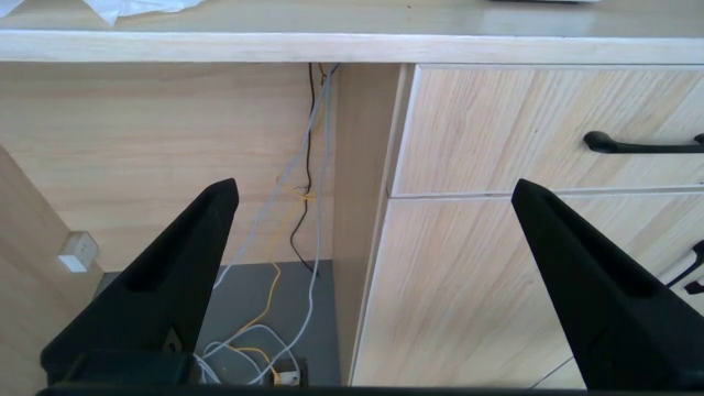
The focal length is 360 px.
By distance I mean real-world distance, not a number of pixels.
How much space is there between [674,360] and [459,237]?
14.59 inches

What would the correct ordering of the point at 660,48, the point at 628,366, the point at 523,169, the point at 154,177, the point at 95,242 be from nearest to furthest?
the point at 628,366, the point at 660,48, the point at 523,169, the point at 154,177, the point at 95,242

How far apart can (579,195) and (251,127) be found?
62.3cm

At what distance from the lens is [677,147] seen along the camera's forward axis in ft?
1.10

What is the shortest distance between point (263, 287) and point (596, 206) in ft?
2.98

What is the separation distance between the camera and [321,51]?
245 millimetres

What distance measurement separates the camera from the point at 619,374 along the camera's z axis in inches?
3.16

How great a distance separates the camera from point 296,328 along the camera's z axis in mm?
1027

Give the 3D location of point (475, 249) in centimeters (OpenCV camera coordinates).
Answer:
(16.0, 5.2, 45.6)

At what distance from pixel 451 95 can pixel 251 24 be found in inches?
6.03

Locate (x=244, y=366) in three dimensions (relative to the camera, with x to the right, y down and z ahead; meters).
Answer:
(-0.283, 0.426, 0.964)

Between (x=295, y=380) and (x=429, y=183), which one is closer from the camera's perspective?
(x=429, y=183)

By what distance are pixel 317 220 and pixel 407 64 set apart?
0.79 meters

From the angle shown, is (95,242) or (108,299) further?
(95,242)

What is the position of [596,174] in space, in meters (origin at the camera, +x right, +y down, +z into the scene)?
(0.260, -0.036, 0.374)

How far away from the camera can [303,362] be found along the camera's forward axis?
0.98 metres

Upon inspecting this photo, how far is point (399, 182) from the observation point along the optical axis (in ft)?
1.14

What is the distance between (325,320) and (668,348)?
40.52 inches

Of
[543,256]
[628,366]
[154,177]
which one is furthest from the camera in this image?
[154,177]

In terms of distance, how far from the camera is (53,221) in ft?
2.88

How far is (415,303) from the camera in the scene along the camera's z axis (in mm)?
532

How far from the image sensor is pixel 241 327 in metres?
1.03

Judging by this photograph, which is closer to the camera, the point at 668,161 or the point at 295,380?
the point at 668,161
